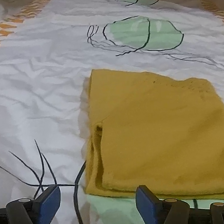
Q: Which is closer to the camera if you compare the surface at (193, 61) and the surface at (169, 119)?
A: the surface at (169, 119)
Q: Need depth of the mustard-yellow knitted garment at (163, 135) from the camera. A rough figure will do. Say it as you would aloud.
A: twenty-five centimetres
Q: Of the surface at (20, 160) and the surface at (7, 36), which one is farther from the camera?
A: the surface at (7, 36)
Q: is the surface at (68, 96) behind the surface at (79, 217) depth-wise
(yes/no)
A: yes
Q: How far is the surface at (71, 187) from where the picture was taken? A rough figure will do. Say it as you would aloud.
A: twenty-one centimetres
Q: How far off is the surface at (169, 119) from the mustard-yellow knitted garment at (163, 135)? A rough figure will do. Say it as you would aloud.
A: three centimetres
